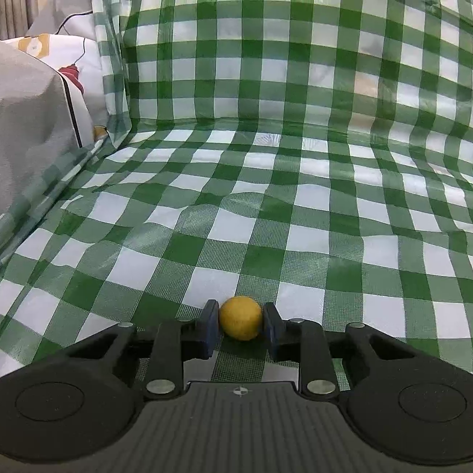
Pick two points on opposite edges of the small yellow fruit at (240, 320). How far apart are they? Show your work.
Actual size: about 2.5 cm
Endpoints: (240, 295), (240, 341)
Apparent size = 341 - 295 = 46 px
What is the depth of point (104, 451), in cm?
3.4
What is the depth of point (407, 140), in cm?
31.1
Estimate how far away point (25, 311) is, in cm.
15.4
